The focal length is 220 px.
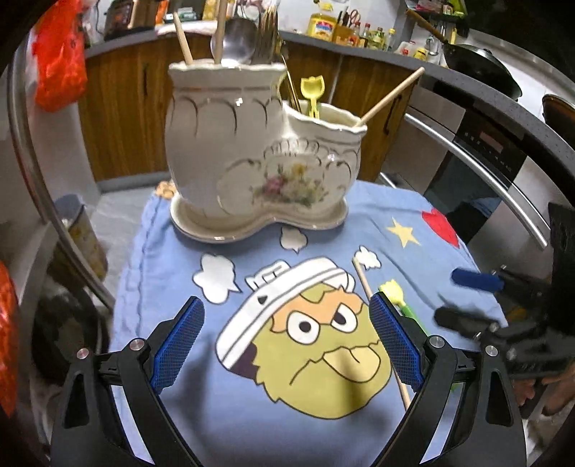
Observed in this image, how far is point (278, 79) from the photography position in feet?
0.380

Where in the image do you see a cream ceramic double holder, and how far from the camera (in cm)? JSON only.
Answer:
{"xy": [252, 161], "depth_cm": 13.8}

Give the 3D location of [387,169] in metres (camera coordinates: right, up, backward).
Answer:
(0.324, 0.223, -0.651)

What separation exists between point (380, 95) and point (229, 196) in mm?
735

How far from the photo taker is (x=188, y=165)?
5.15 inches

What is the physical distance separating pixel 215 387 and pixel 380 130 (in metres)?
0.786

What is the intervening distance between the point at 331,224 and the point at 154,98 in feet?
3.062

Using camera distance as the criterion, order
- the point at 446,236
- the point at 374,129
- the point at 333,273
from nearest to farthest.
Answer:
the point at 333,273
the point at 446,236
the point at 374,129

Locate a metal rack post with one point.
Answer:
[35,172]

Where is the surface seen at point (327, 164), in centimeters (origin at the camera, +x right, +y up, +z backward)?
(3.0, 5.6, -16.3)

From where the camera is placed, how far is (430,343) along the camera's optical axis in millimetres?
66

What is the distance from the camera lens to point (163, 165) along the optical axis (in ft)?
3.014

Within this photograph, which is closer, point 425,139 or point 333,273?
point 333,273

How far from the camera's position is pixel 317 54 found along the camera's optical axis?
2.331ft

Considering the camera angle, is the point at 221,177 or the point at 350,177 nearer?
the point at 221,177

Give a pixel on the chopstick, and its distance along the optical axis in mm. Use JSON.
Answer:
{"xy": [362, 276], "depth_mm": 205}

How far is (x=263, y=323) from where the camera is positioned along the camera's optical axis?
15.7 cm

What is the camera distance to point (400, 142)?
22.41 inches

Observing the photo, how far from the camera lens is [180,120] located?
11.2 centimetres

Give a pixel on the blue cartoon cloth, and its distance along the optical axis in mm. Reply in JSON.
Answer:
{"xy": [171, 258], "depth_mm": 176}

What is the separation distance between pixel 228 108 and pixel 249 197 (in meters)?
0.072

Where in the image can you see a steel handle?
(485,172)
